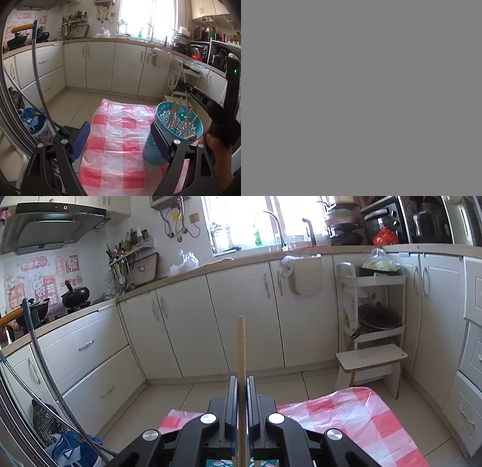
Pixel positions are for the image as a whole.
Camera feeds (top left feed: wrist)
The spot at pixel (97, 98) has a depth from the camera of 1.250 m.
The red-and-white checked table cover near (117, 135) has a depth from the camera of 0.299 m.
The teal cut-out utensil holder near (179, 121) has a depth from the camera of 0.226 m.
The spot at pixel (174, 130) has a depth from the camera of 0.229 m.
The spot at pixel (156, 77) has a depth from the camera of 1.135 m.
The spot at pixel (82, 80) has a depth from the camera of 1.261 m.
